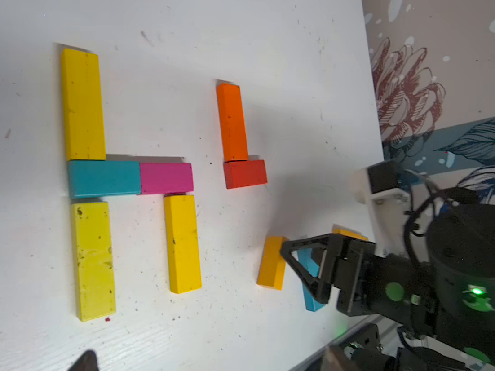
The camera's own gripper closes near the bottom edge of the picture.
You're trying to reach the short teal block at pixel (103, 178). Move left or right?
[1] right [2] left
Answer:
[2] left
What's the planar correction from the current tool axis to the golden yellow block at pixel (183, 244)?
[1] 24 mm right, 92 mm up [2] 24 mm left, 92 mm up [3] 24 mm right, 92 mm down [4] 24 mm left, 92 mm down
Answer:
[4] 24 mm left, 92 mm down
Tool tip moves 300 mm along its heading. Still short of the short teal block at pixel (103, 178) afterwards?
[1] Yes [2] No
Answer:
[2] No
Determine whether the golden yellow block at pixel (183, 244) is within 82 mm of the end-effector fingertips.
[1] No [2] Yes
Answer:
[1] No
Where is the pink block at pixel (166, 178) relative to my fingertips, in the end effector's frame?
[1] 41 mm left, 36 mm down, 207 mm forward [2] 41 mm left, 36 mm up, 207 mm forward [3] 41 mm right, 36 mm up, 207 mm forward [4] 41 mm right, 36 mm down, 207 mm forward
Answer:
[1] 41 mm left, 36 mm down, 207 mm forward
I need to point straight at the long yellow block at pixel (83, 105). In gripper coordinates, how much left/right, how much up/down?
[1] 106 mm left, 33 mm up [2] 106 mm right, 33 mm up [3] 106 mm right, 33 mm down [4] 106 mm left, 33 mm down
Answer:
[1] 106 mm left, 33 mm up
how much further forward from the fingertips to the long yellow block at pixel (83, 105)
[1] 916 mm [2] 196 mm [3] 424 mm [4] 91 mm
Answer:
[2] 196 mm
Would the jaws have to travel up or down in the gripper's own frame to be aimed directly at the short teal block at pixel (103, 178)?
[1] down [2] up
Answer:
[1] down
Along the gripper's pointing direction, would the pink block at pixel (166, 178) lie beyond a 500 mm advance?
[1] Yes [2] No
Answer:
[2] No
